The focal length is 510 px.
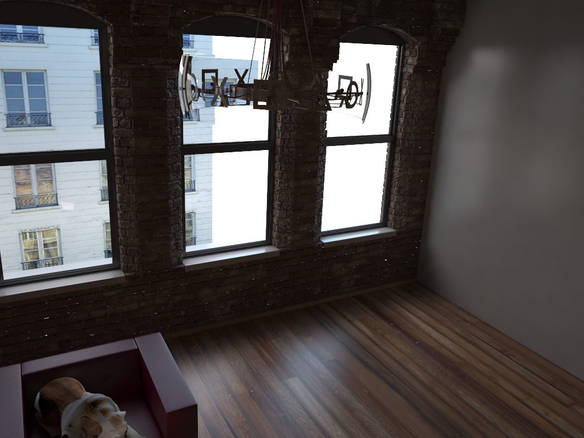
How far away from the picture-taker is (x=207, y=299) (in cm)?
471

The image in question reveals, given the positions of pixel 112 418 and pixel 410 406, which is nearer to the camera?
pixel 112 418

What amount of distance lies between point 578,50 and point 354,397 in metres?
3.28

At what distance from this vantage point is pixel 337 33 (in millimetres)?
4572

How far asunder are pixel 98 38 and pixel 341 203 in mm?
2838

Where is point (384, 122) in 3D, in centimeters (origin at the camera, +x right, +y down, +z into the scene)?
(99, -78, 541)

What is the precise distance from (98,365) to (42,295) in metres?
1.03

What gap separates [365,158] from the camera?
212 inches

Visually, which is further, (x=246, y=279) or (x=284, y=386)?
(x=246, y=279)

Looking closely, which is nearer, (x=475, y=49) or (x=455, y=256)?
(x=475, y=49)

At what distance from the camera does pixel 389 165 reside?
18.2 feet

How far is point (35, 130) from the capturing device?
3.83 metres

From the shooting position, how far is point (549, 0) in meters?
4.22

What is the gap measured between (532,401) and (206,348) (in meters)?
2.72

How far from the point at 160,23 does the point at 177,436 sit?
281cm

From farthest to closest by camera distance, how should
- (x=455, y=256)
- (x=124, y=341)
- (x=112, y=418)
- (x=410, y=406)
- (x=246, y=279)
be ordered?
(x=455, y=256), (x=246, y=279), (x=410, y=406), (x=124, y=341), (x=112, y=418)

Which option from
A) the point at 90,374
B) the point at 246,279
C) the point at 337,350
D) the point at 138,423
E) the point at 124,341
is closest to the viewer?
the point at 138,423

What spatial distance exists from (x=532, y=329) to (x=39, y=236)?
438 cm

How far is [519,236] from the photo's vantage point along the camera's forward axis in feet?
15.4

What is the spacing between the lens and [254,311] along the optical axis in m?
5.01

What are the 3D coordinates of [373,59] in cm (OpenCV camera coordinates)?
(82, -138, 512)

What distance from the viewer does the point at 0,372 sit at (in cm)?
311

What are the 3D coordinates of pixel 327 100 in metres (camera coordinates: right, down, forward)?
(0.13, -0.34, 1.81)
